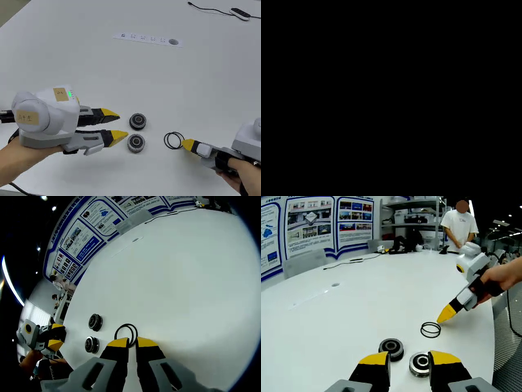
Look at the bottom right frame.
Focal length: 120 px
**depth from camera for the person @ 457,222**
Its depth is about 130.7 cm.

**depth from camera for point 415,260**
Its depth is about 90.3 cm.

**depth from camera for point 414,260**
Its depth is about 92.1 cm.

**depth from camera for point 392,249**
Its depth is about 136.8 cm.

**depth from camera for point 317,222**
Its depth is about 153.9 cm.

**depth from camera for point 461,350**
Its depth is about 19.0 cm.

